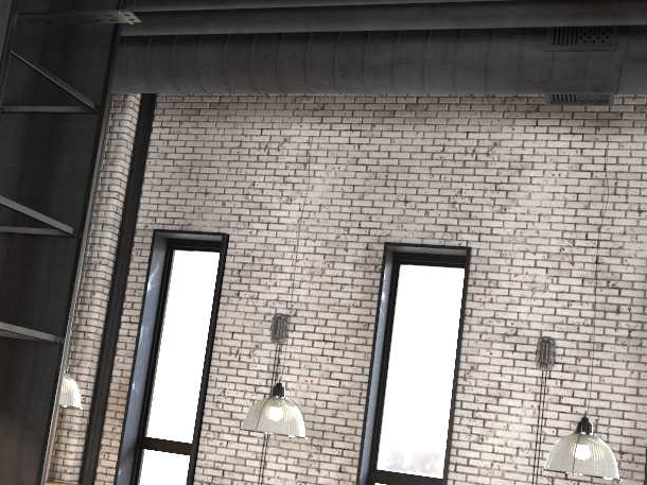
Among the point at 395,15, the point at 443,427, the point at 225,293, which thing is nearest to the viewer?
the point at 395,15

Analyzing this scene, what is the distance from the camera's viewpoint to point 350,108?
30.3ft

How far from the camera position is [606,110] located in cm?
848

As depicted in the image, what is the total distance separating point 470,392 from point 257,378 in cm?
203

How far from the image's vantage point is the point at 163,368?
953cm

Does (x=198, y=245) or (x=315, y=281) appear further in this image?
(x=198, y=245)

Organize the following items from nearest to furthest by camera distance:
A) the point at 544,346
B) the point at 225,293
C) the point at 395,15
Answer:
1. the point at 395,15
2. the point at 544,346
3. the point at 225,293

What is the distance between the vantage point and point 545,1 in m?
6.51

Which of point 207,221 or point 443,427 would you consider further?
point 207,221

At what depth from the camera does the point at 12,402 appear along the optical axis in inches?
212

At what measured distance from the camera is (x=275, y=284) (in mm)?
9041

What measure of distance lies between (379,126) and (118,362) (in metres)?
3.48

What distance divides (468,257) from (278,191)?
2.01 metres

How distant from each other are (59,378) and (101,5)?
2.30 metres

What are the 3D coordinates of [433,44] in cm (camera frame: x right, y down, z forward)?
(84, -151, 728)

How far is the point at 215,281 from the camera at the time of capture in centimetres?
917

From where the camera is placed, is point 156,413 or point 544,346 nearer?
point 544,346

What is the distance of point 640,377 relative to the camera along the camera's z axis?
7.87 meters

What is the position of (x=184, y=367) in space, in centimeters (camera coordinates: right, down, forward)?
(-141, 127, 946)

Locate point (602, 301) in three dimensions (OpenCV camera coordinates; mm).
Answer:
(2393, 511, 8091)

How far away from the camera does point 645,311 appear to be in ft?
26.2

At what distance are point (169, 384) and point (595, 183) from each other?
456cm

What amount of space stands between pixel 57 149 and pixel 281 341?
12.0 ft
